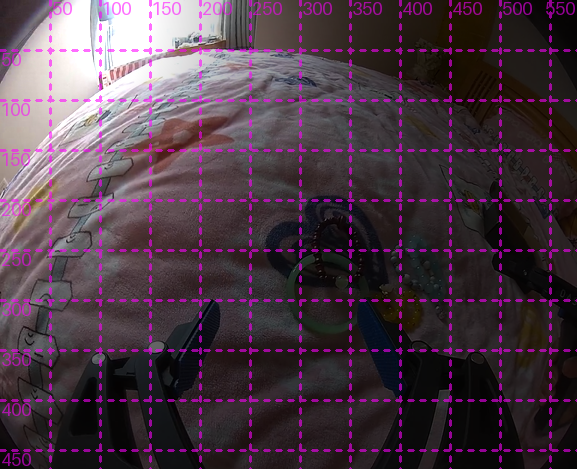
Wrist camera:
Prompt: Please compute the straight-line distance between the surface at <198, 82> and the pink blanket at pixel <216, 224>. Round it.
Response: approx. 51 centimeters

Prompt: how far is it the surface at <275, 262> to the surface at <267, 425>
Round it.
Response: approx. 14 centimeters

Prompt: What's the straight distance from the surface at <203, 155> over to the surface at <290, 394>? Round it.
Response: approx. 27 centimeters

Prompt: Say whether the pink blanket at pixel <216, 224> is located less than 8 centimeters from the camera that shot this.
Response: no

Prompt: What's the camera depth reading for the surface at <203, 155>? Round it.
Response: approx. 25 centimeters

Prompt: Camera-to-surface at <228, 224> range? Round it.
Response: approx. 20 centimeters

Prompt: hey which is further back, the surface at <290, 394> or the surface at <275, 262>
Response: the surface at <275, 262>

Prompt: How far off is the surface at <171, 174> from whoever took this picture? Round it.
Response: approx. 23 centimeters

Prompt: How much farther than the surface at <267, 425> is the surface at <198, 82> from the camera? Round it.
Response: approx. 32 centimeters

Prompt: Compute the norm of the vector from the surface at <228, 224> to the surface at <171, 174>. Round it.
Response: approx. 10 centimeters

